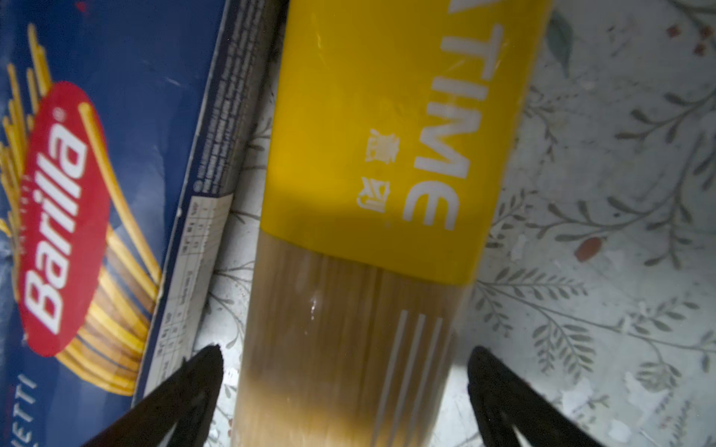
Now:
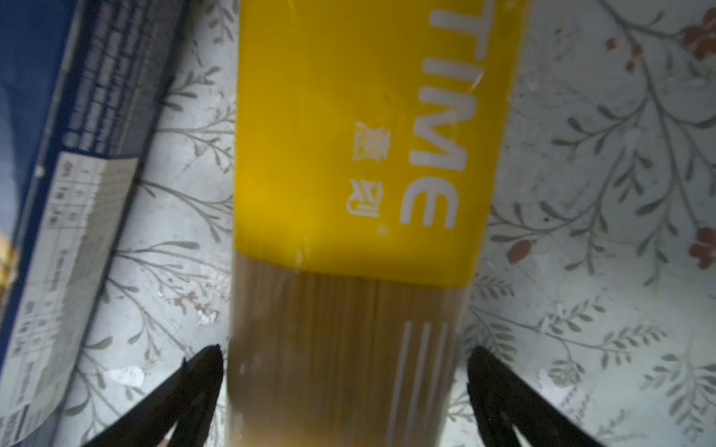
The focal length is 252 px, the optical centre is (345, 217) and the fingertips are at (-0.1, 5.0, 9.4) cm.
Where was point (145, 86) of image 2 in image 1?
[241, 136]
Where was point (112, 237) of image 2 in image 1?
[214, 259]
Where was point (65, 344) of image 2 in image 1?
[185, 348]
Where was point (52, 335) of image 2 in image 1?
[180, 340]
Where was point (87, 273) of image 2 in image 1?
[200, 290]
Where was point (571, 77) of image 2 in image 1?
[630, 71]
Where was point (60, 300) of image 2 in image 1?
[186, 312]
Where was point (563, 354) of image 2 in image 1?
[651, 355]
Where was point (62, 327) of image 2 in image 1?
[185, 333]
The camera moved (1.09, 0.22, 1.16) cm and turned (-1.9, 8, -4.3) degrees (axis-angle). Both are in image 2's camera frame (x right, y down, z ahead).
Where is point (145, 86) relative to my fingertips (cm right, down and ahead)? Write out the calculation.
Same point in image 1: (241, 136)
Lens distortion: small
With the camera's turn undone = (241, 136) rotated by (1.9, -8, 4.3) degrees = (203, 111)
Disparity in x = 203 − 145 = 58 px
Pixels from centre = 203 − 345 = -142 px
Depth = (focal length × move right − pixels from centre × move ahead) / disparity = (252 × 1.09 − (-142) × 1.16) / 58 = (274.68 − (-164.72)) / 58 = 439.4 / 58 = 7.6 cm
Right of the camera ≈ -6.0 cm
Down from the camera ≈ -3.7 cm
Offset = (right, down, depth) − fingertips = (-6.0, -3.7, 7.6) − (-0.1, 5.0, 9.4) = (-5.9, -8.7, -1.8) cm
Between the fingers? no
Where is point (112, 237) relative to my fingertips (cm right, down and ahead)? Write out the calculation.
Same point in image 1: (214, 259)
Lens distortion: small
With the camera's turn undone = (214, 259) rotated by (1.9, -8, 4.3) degrees = (163, 242)
Disparity in x = 163 − 112 = 51 px
Pixels from centre = 163 − 345 = -182 px
Depth = (focal length × move right − pixels from centre × move ahead) / disparity = (252 × 1.09 − (-182) × 1.16) / 51 = (274.68 − (-211.12)) / 51 = 485.8 / 51 = 9.5 cm
Right of the camera = (x − centre x) × depth / focal length = (112 − 345) × 9.5 / 252 = -8.8 cm
Down from the camera = (y − centre y) × depth / focal length = (237 − 217) × 9.5 / 252 = 0.8 cm
Offset = (right, down, depth) − fingertips = (-8.8, 0.8, 9.5) − (-0.1, 5.0, 9.4) = (-8.7, -4.2, 0.1) cm
Between the fingers? no
